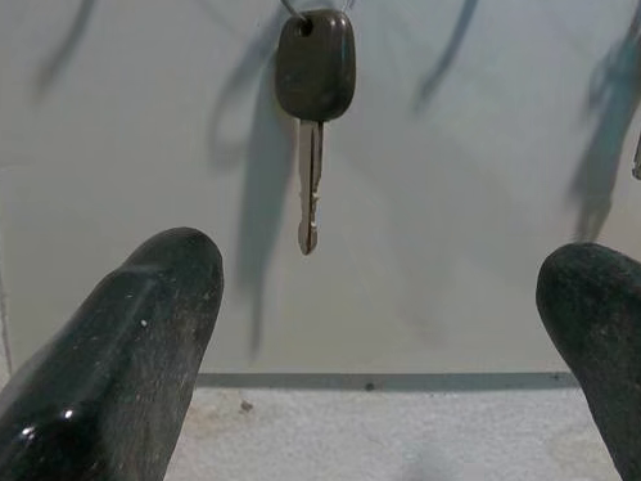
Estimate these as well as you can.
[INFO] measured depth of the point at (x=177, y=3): 16.6 cm
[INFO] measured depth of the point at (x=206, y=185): 18.8 cm
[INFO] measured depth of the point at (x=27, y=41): 17.0 cm
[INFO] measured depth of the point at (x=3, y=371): 21.9 cm
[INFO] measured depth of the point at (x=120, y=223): 19.4 cm
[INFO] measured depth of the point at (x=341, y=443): 23.8 cm
